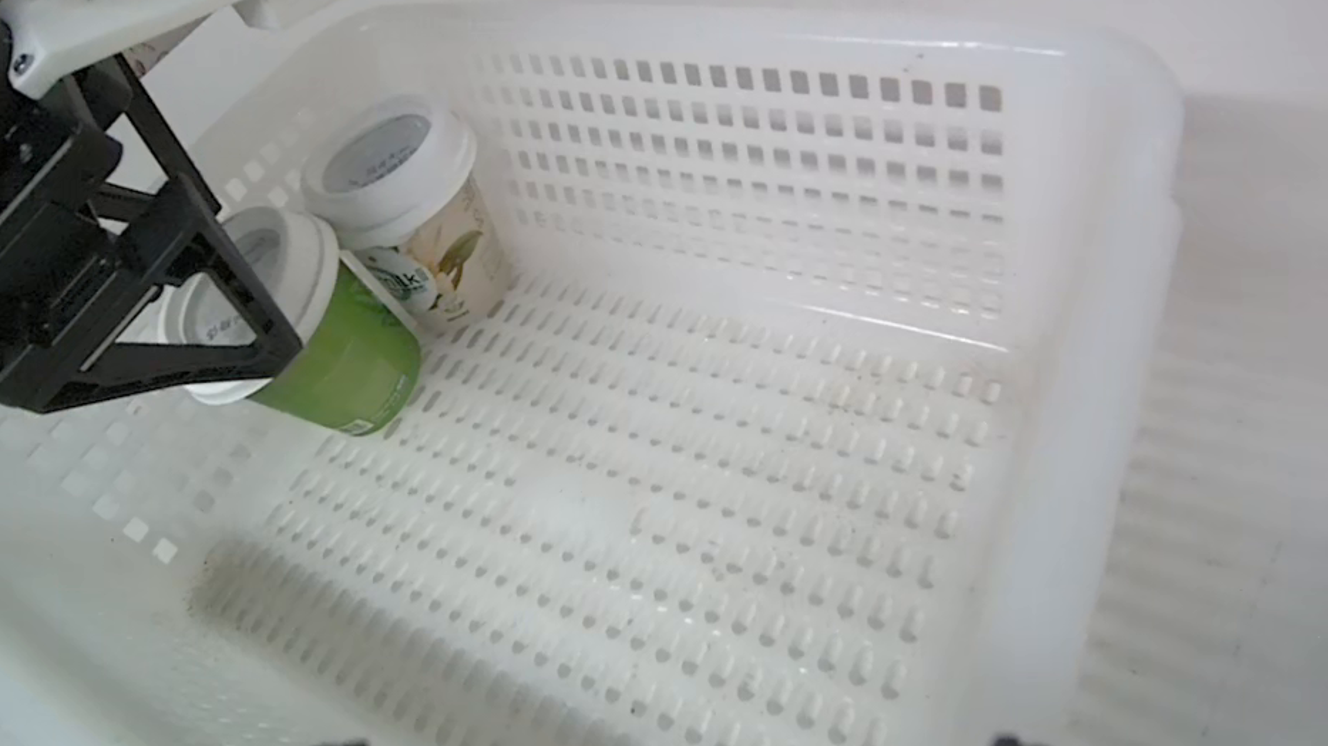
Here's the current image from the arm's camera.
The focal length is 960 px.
**Cropping away the half of the image without the yogurt cup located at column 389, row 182, which half would be kept, left or right?**
Left

**Nudging the yogurt cup so it sits nearer the image's vertical centre line means moving it which way, right or left?**
Right

